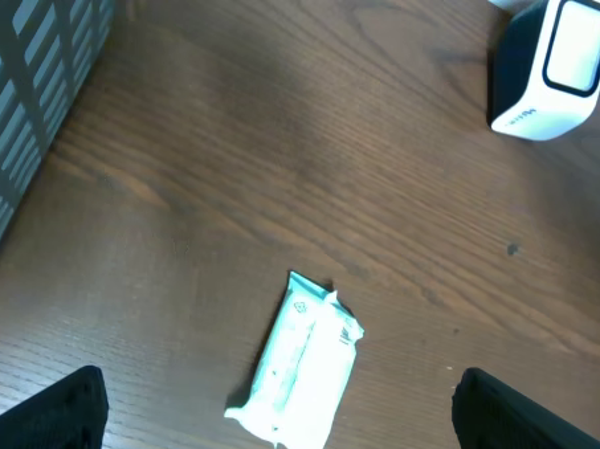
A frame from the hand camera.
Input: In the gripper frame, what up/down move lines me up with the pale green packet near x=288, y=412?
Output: down 18.8 centimetres
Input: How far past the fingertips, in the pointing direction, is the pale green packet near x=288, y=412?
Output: about 16.3 centimetres
